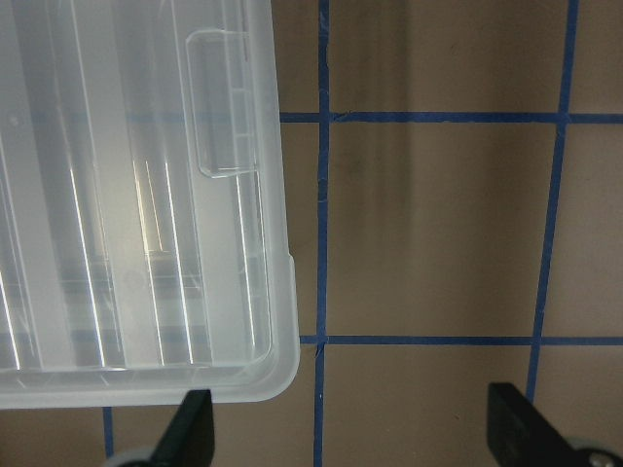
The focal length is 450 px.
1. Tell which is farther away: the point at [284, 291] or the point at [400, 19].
the point at [400, 19]
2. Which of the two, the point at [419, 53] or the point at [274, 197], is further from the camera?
the point at [419, 53]
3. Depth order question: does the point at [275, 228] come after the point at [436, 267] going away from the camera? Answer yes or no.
no
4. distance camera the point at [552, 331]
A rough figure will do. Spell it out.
four hundred ninety-two millimetres
